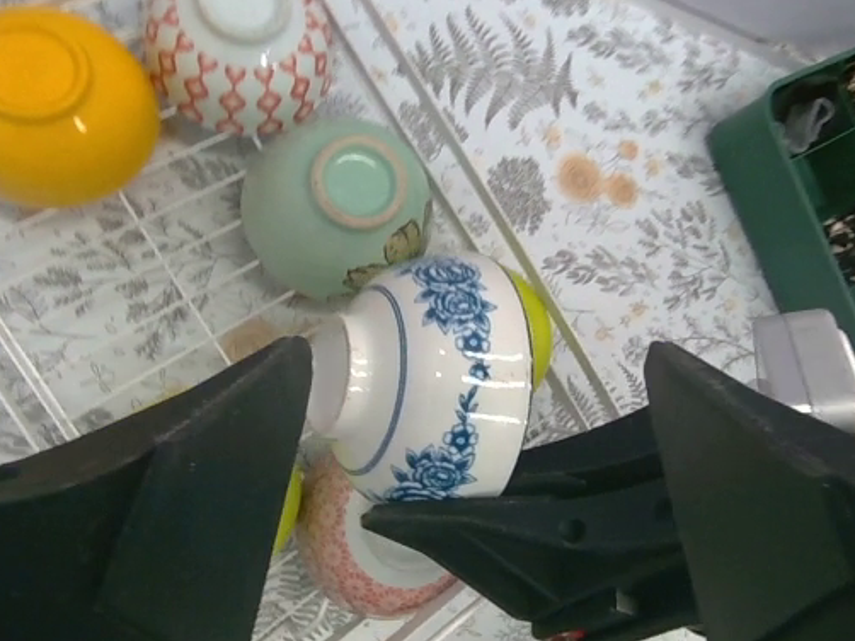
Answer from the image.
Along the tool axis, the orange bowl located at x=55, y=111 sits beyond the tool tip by 7.2 in.
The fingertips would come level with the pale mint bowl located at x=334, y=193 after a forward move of 7.3 in.
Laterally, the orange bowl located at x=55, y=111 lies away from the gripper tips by 8.2 in left.
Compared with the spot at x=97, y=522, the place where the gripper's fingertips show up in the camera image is higher.
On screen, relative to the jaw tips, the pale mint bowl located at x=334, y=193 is higher.
